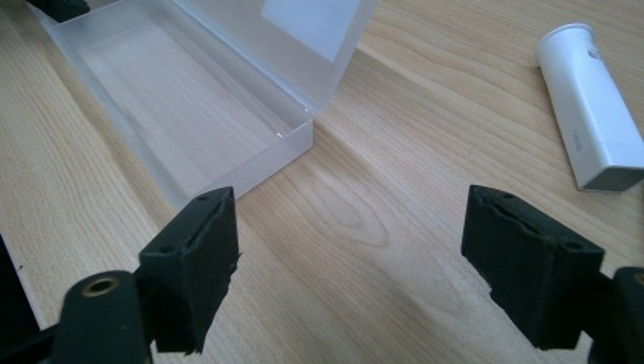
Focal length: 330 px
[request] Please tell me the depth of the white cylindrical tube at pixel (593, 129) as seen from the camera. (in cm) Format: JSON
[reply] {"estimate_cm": 14.0}
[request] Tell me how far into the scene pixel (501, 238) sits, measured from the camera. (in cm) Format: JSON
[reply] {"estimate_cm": 7.8}
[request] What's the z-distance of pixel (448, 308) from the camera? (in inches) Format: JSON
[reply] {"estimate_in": 4.8}
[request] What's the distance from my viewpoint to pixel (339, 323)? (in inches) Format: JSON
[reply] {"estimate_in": 4.7}
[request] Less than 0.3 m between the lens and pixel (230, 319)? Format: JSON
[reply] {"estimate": true}
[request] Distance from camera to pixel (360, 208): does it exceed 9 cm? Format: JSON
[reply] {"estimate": true}
